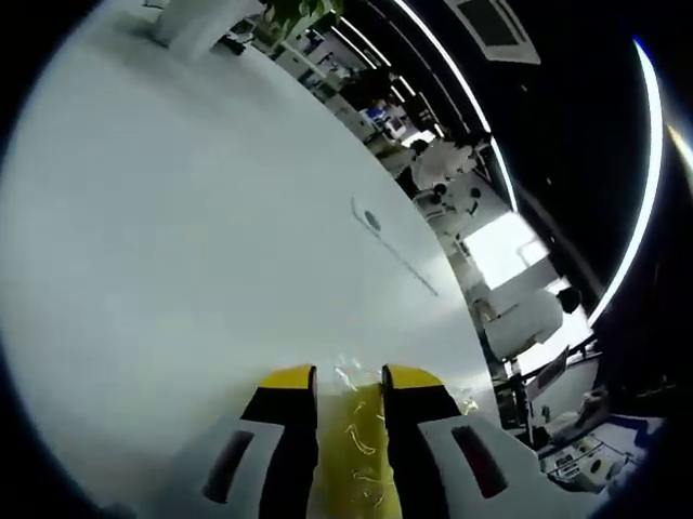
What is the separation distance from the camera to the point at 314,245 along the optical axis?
207 millimetres

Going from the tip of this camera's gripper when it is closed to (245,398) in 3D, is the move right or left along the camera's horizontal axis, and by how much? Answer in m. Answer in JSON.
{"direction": "left", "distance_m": 0.049}

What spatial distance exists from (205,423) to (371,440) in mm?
119

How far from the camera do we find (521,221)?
441.1 centimetres

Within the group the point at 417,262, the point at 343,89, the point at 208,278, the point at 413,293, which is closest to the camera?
the point at 208,278

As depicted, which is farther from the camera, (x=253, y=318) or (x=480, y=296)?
(x=480, y=296)

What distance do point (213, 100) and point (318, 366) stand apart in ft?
0.96

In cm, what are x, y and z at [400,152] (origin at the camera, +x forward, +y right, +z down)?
(239.3, 56.1, -123.1)

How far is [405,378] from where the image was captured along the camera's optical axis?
0.312 feet

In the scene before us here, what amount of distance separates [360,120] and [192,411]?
9.676 ft

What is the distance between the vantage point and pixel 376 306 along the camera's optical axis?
0.791 ft

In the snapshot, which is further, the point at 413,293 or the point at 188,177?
the point at 413,293

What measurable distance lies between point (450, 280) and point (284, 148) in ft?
2.39

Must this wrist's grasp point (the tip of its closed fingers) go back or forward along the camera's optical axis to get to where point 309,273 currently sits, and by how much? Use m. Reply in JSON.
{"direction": "forward", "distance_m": 0.057}

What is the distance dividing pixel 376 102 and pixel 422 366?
2740mm

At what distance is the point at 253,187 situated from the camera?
176 mm

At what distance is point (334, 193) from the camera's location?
1.013 ft

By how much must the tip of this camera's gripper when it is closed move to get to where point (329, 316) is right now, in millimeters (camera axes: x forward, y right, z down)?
(49, -14, -7)

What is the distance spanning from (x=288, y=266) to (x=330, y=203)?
14.0 centimetres

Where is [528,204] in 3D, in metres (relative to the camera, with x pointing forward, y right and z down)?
(3.966, 4.062, -1.261)

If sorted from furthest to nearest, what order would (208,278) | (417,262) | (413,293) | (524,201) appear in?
(524,201) > (417,262) > (413,293) > (208,278)

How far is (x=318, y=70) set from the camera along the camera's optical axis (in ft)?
6.90

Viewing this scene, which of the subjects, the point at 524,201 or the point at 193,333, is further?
the point at 524,201

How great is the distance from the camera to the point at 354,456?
0.11 meters

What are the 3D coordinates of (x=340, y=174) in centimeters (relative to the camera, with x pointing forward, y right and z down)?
(37.8, -1.8, -14.8)

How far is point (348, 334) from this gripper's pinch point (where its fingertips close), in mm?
55

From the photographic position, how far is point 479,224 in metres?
5.11
